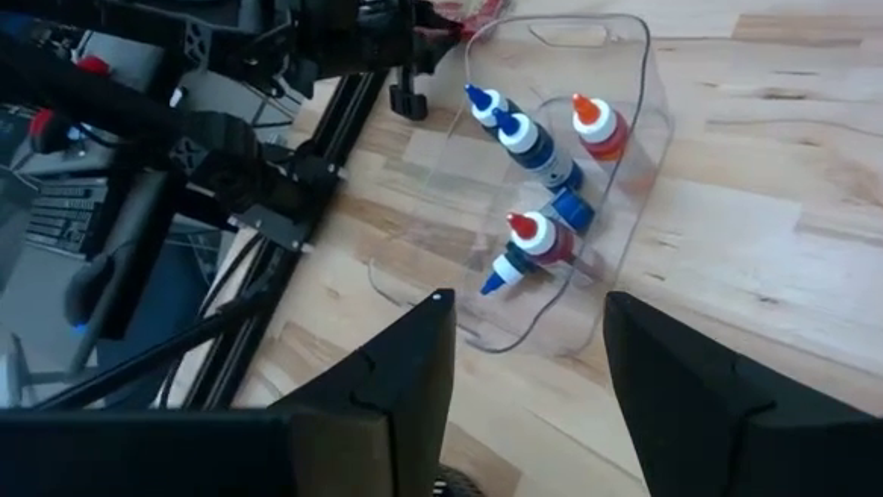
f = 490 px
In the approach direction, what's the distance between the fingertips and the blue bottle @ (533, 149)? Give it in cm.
Looks like 28.7 cm.
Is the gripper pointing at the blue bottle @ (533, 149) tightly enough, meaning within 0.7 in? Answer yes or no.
No.
